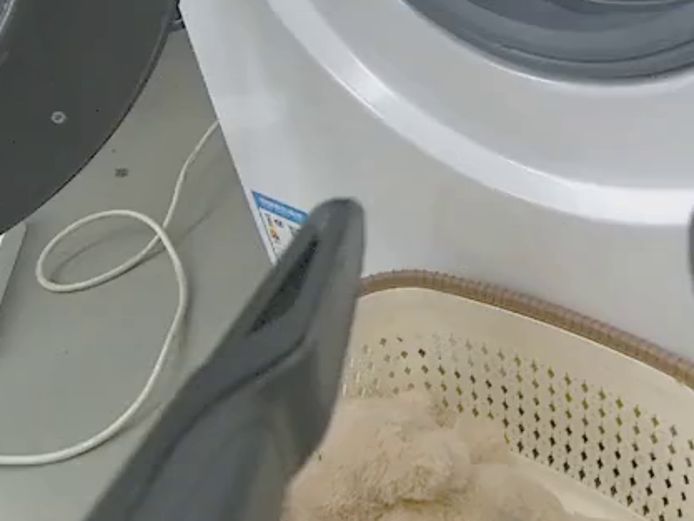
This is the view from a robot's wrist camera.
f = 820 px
- Roughly how far is the spot at (105, 448) from the spot at (420, 248) in the actual scene?
- 32.4 cm.
- Is the separation between the spot at (481, 147) and the camera under 100 cm?
- Yep.
- What's the range from the camera to the spot at (440, 490)?
- 46.3 cm.
- Given the spot at (420, 248) and the spot at (616, 178), return the one closer to the camera.
- The spot at (616, 178).
- Distance between the spot at (481, 147) and the spot at (433, 177) please
- 4.2 cm.
- Tell me the distance from the camera to the spot at (155, 456).
- 8.1 cm.
- I'm trying to figure out if the spot at (105, 448) or the spot at (433, 177) is closer to the camera. Which?
- The spot at (433, 177).
